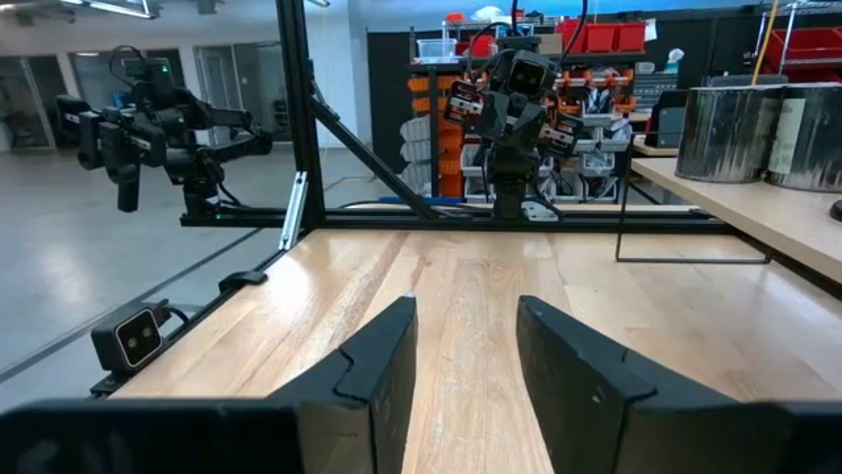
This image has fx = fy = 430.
In the left-right direction, how far is the cylindrical tin can near (805,162) from the fingers? right 32.5 centimetres
How far does the hand need to go straight ahead to be even with the cylindrical tin can near (805,162)? 27.6 centimetres
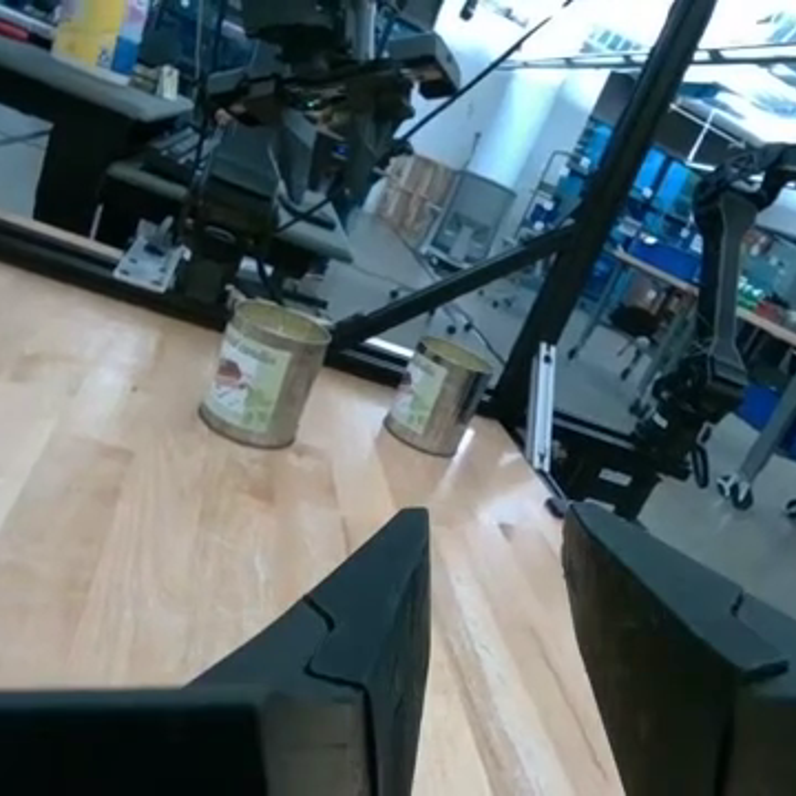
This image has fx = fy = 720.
In the left-right direction, how far is the printed label near (246,390) from the fingers? left 14.1 centimetres
How far does the hand need to go straight ahead to be even with the printed label near (246,390)? 39.2 centimetres
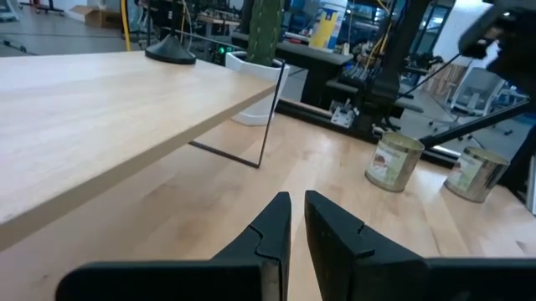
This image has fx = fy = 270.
In the left-right direction, how far is the printed label near (383,168) from the fingers? right 19.3 centimetres
How far does the hand need to go straight ahead to be even with the printed label near (383,168)? 35.1 centimetres
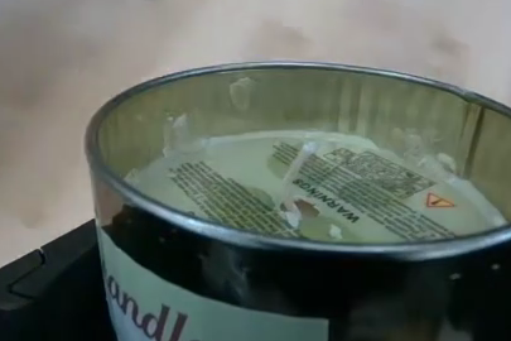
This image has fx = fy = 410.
In the left-right direction, how far is the round metal candle tin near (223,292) from the fingers? left 1.3 centimetres
